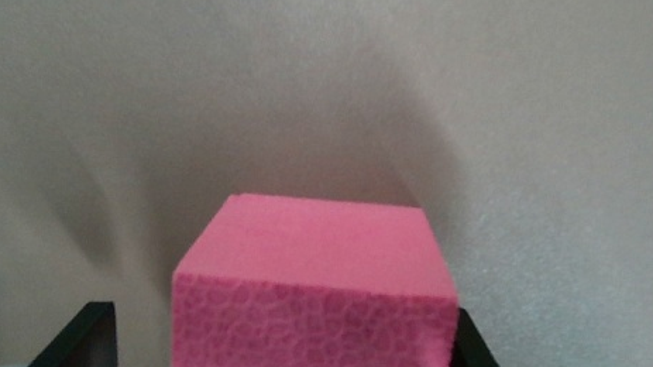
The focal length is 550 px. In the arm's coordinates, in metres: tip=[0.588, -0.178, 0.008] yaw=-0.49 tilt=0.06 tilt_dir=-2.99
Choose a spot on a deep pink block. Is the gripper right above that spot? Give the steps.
Deep pink block: at (315, 307)
Going straight down, the gripper lands at: (277, 335)
Error right in the image ≈ 0.015 m
Error up in the image ≈ 0.032 m
Image right, in the arm's axes = (cos(yaw), sin(yaw)) = (cos(-0.49), sin(-0.49)) = (0.882, -0.471)
Image up, in the arm's axes = (-sin(yaw), cos(yaw)) = (0.471, 0.882)
Move = error right × image right + error up × image up = 0.015 × (0.882, -0.471) + 0.032 × (0.471, 0.882) = (0.028, 0.021) m
New position = tip + move = (0.588, -0.178) + (0.028, 0.021) = (0.616, -0.157) m
Length of the move = √(0.028² + 0.021²) = 0.035 m
Lined up (within 0.02 m)? 0.035 ≥ 0.02, so no
